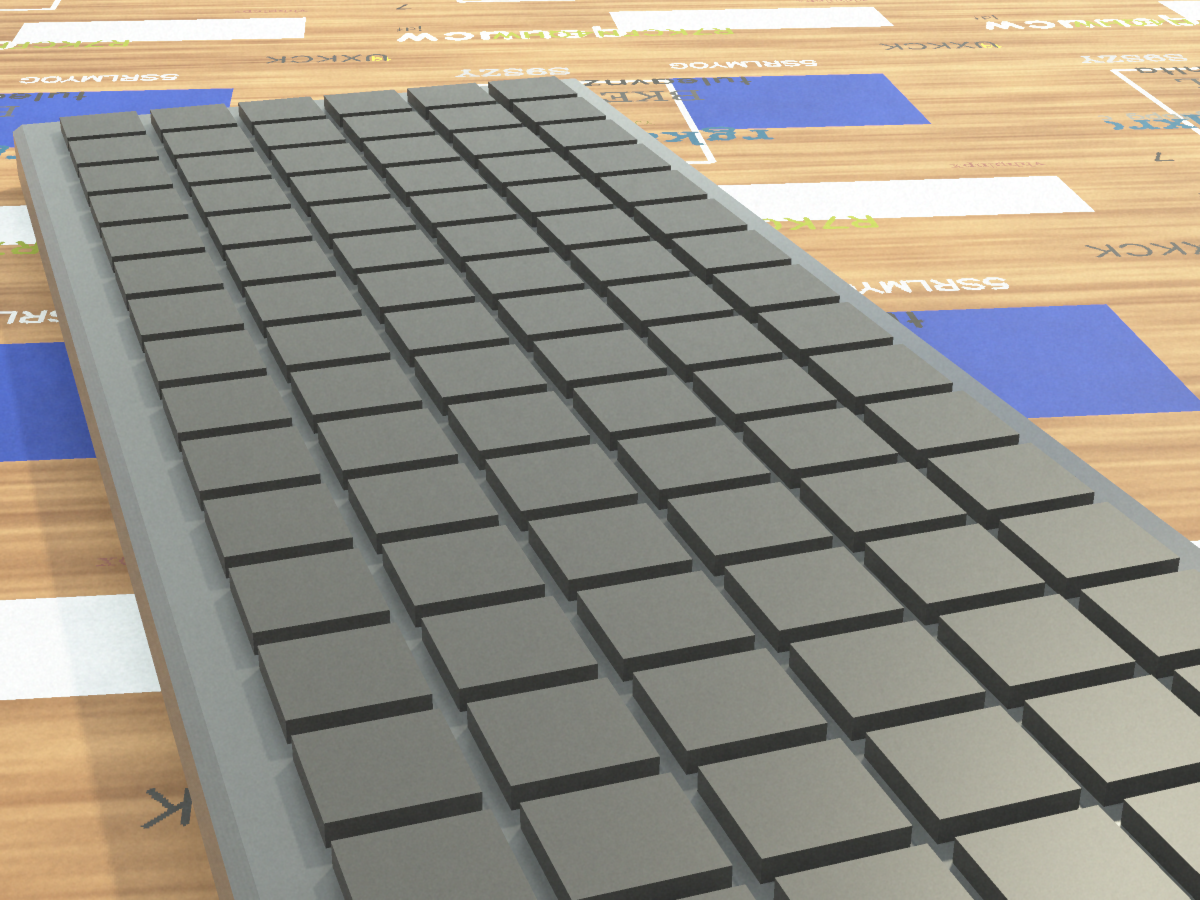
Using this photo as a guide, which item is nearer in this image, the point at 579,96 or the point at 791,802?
the point at 791,802

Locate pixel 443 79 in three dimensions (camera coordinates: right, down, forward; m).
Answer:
(-0.041, -0.097, 0.508)

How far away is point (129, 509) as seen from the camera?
0.842 ft

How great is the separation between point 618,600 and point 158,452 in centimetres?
7.9

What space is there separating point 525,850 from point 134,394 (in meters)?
0.126

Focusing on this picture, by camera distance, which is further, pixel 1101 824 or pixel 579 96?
pixel 579 96

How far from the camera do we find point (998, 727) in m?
0.204

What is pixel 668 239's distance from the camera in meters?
0.347

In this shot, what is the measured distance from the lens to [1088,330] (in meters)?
0.351

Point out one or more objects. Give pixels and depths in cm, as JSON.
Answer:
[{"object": "keyboard", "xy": [590, 528], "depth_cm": 24.4}]

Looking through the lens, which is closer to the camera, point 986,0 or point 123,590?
point 123,590

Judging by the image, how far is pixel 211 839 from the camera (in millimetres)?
200

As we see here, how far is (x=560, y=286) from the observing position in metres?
0.322

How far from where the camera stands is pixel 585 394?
0.924 ft

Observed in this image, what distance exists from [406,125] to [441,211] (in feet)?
0.190

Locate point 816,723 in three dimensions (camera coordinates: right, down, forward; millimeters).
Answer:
(23, 29, 204)

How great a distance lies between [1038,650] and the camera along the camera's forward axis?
21.8 centimetres

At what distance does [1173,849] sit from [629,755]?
0.054 meters
